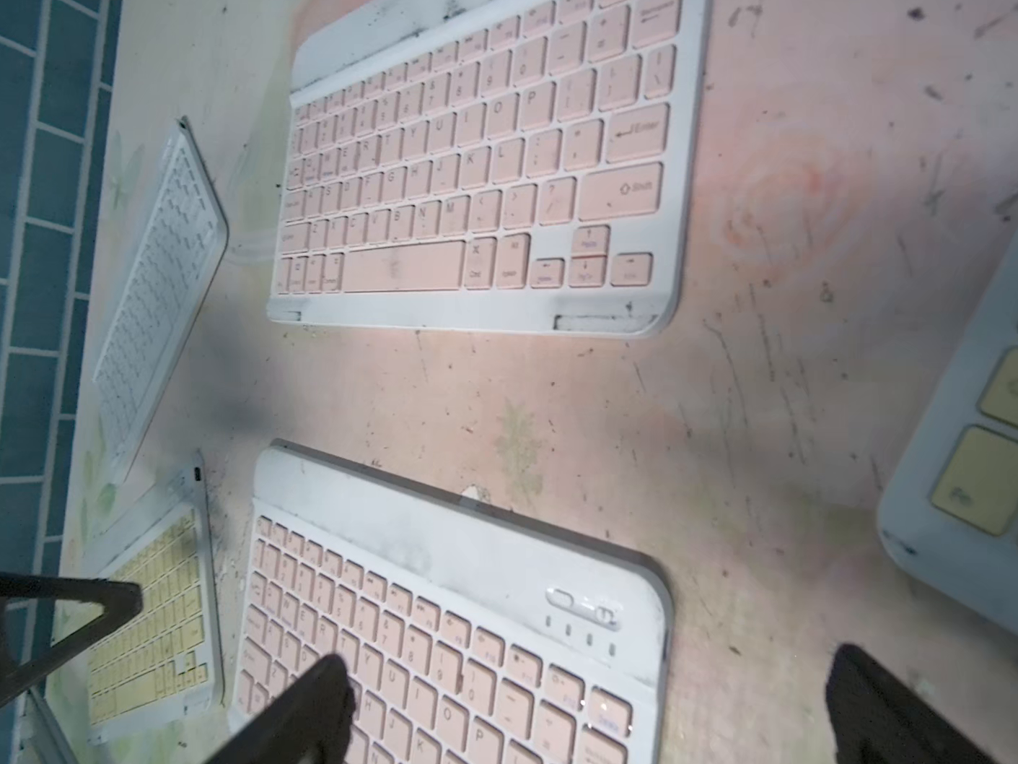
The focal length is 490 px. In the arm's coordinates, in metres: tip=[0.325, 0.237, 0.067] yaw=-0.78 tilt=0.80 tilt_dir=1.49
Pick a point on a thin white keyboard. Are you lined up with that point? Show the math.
Thin white keyboard: pixel (179, 254)
Spot straight below the gripper: (687, 600)
Offset right in the picture: about -0.397 m
Offset up in the picture: about 0.178 m
Picture right, in the arm's axes = (cos(yaw), sin(yaw)) = (cos(-0.78), sin(-0.78)) = (0.711, -0.703)
Picture up, in the arm's axes = (-sin(yaw), cos(yaw)) = (0.703, 0.711)
Move = offset right * picture right + offset up * picture up = -0.397 * (0.711, -0.703) + 0.178 * (0.703, 0.711) = (-0.157, 0.406) m
New position = tip + move = (0.325, 0.237) + (-0.157, 0.406) = (0.168, 0.643) m
Length of the move = sqrt((-0.157)^2 + 0.406^2) = 0.435 m
Lined up (within 0.02 m)? 0.435 >= 0.02, so no
